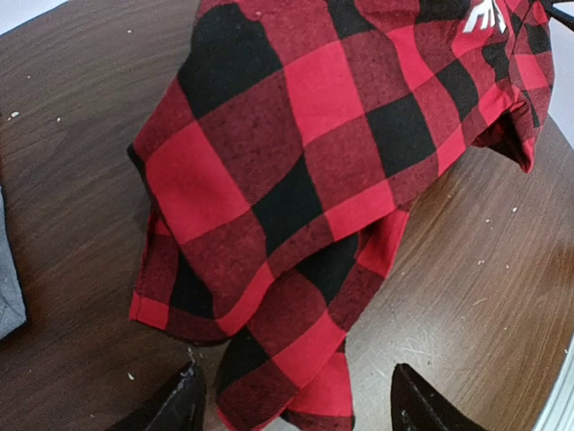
### the depth at the surface at (283,398)? Round it.
~13 cm

### Which of these is closer to the viewer: the surface at (384,312) or the surface at (273,356)?
The surface at (273,356)

### What's the depth of the surface at (430,387) in this frame? Round it.
~7 cm

### I'd like the distance from the camera to the surface at (476,36). Round it.
~16 cm

### Tell me which of the surface at (525,135) and the surface at (148,355) sits nearer to the lens.
The surface at (148,355)

### Please estimate how far the surface at (476,36) lies from the surface at (148,355). Round it.
~30 cm

### What's the straight distance from the surface at (384,312) over to the surface at (283,398)? Round it.
~10 cm

